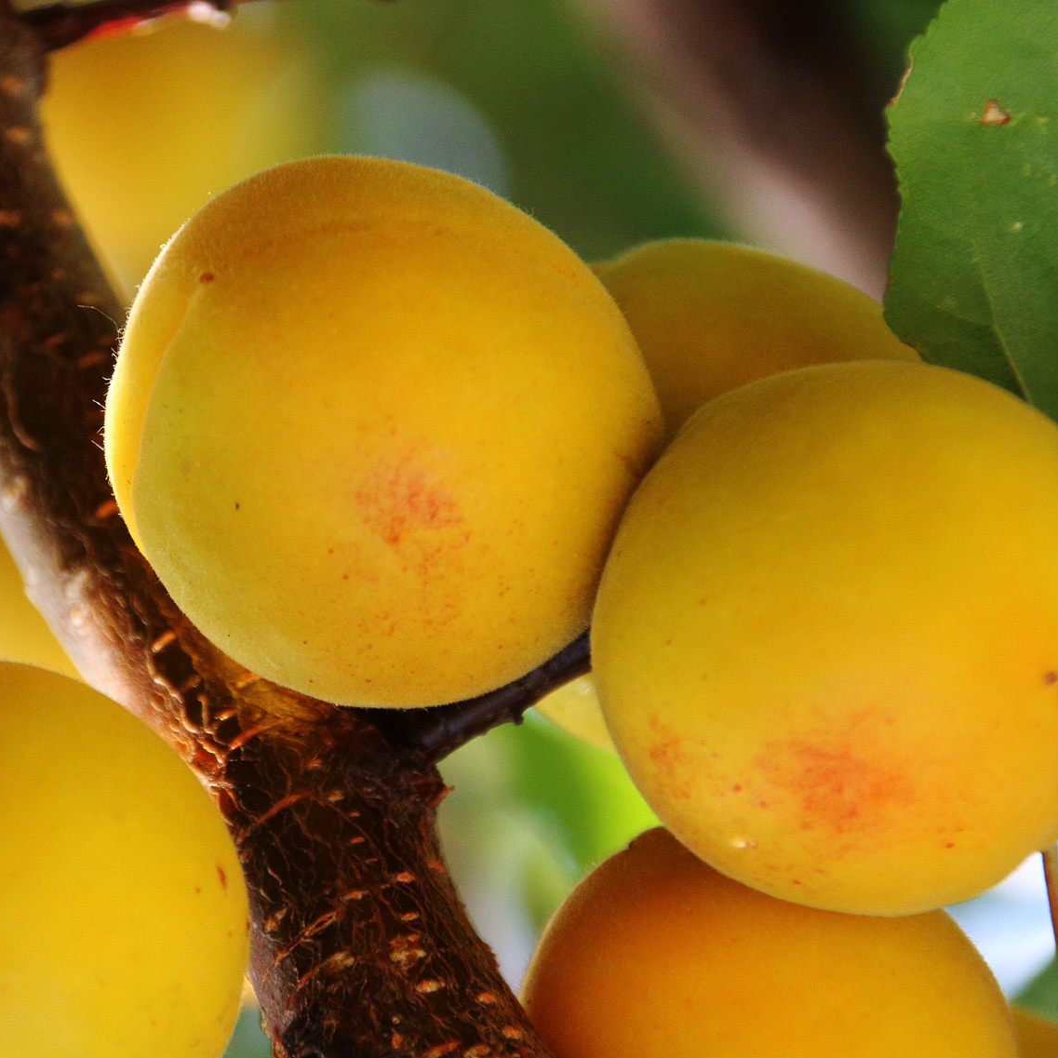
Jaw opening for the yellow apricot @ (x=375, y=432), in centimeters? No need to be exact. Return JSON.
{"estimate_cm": 4}
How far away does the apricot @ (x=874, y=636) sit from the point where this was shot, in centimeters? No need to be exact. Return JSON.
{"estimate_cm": 18}
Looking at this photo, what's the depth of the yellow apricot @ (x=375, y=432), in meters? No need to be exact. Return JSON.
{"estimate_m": 0.19}
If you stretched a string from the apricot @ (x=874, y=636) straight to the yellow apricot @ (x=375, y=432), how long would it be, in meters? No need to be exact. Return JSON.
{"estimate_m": 0.04}
